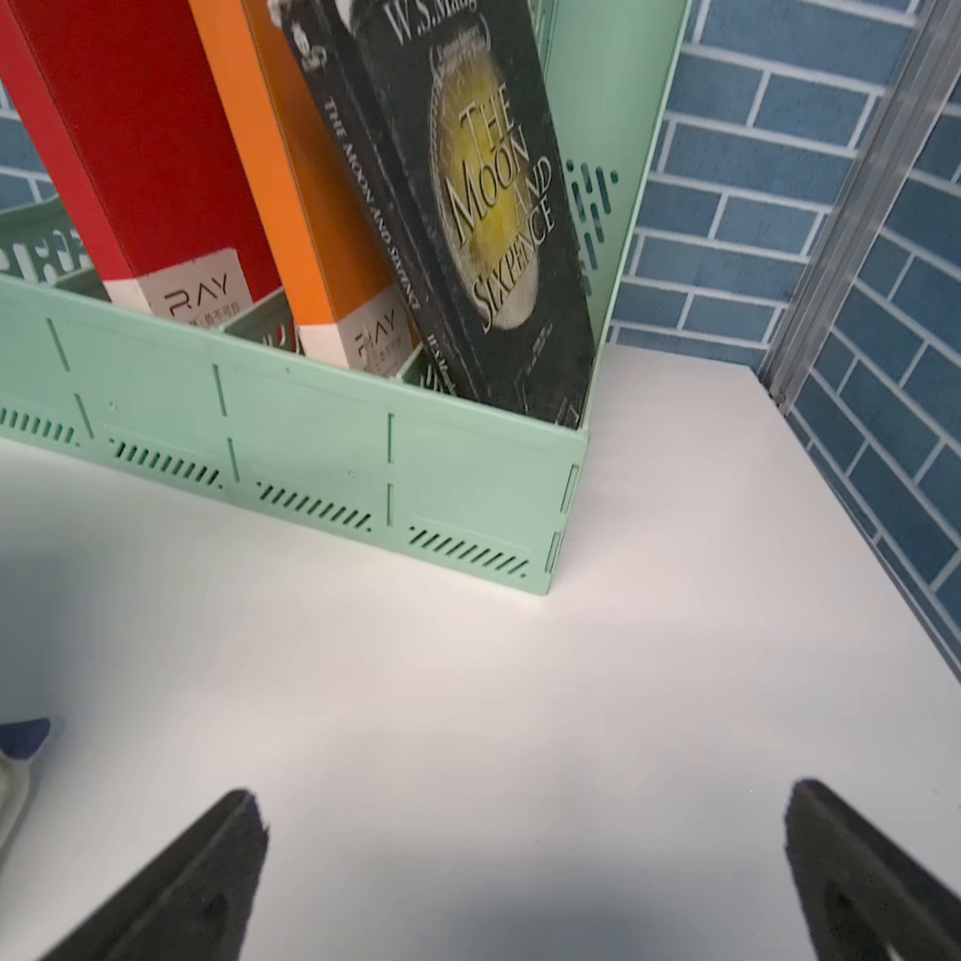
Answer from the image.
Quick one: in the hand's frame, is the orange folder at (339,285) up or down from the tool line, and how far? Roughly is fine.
6 cm up
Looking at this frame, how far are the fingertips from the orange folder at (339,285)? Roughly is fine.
around 21 cm
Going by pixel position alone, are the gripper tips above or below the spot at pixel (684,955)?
above
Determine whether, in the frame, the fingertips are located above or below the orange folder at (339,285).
below
